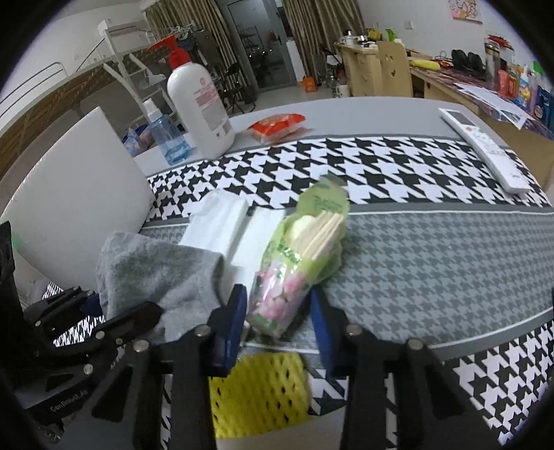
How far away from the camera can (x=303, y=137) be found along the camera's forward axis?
0.255 meters

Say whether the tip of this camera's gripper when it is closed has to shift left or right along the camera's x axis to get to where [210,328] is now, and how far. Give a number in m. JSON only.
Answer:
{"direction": "left", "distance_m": 0.028}

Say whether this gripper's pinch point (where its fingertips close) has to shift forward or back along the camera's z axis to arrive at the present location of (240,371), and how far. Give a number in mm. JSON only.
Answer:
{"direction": "back", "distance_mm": 28}

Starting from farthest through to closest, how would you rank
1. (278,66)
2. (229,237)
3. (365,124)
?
1. (278,66)
2. (365,124)
3. (229,237)

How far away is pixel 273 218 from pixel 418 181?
14.2 centimetres

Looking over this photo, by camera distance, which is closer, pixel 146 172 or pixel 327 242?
pixel 327 242

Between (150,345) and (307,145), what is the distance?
249 millimetres

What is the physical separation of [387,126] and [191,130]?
0.265 m

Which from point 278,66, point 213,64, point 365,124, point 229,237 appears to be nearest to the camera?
point 229,237

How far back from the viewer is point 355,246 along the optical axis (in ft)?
0.473

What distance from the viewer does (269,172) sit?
226 mm

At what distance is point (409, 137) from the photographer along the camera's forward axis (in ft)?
0.682

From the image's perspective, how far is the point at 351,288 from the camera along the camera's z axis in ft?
0.419

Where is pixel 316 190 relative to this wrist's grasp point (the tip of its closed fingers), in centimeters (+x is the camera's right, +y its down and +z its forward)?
(2.4, -6.5, 0.1)

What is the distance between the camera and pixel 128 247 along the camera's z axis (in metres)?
0.118

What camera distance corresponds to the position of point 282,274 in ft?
0.349

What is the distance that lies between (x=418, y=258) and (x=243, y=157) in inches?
9.15

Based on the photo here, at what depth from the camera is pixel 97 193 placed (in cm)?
16.5

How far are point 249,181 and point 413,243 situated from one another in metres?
0.174

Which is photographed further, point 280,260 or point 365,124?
point 365,124

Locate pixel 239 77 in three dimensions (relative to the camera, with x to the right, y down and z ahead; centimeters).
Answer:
(-59.4, -249.4, 261.2)

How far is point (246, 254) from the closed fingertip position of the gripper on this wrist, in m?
0.049

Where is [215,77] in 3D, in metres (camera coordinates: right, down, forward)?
(-0.991, -2.559, 2.618)

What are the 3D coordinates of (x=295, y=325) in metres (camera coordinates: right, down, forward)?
(0.011, 0.056, 0.123)

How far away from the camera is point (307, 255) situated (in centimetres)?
10.8

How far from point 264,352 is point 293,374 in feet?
0.069
